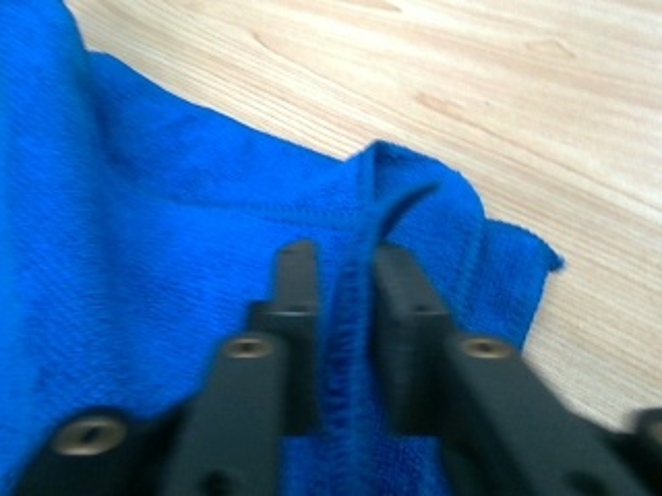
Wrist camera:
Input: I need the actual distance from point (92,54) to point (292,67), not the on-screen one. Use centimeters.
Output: 9.7
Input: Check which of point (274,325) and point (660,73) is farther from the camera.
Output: point (660,73)
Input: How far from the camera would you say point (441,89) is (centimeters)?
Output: 20.1
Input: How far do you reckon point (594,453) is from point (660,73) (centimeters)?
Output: 21.3
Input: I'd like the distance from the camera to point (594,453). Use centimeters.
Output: 5.0
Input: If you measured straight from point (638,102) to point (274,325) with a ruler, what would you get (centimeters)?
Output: 19.5
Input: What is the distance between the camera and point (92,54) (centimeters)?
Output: 20.8
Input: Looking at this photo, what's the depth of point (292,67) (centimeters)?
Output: 21.1
